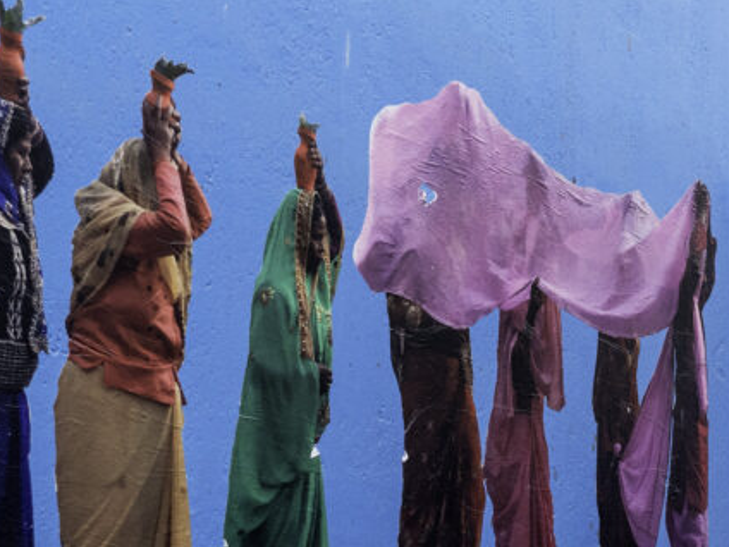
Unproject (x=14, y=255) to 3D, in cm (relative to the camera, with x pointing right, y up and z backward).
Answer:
(-78, 4, -375)

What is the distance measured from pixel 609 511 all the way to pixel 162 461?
7.08 feet

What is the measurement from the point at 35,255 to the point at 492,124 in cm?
191

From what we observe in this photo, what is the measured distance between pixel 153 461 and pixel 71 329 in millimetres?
413

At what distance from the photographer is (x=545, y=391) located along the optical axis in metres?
5.46

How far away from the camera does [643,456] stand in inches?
232

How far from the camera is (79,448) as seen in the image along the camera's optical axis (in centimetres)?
387

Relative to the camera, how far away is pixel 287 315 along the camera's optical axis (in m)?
4.46

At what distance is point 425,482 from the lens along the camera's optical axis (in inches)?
194

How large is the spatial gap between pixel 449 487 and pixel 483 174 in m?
0.98

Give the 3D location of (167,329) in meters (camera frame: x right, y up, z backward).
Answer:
(-0.49, -0.14, -4.12)

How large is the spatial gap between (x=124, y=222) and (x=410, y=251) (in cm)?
115

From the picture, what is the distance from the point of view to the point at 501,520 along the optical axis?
17.2 feet

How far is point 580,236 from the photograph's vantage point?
5.64 meters

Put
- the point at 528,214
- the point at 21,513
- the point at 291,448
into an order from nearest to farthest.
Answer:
1. the point at 21,513
2. the point at 291,448
3. the point at 528,214

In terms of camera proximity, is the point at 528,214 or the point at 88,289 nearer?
the point at 88,289

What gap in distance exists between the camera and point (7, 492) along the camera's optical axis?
3695 mm

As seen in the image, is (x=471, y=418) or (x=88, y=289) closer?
(x=88, y=289)

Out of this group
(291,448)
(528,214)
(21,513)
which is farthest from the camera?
(528,214)

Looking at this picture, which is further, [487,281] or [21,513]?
[487,281]

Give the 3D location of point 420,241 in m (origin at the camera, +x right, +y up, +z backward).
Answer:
(0.17, 0.09, -4.95)

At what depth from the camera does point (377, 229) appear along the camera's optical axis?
15.8 ft

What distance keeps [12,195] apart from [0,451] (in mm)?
571
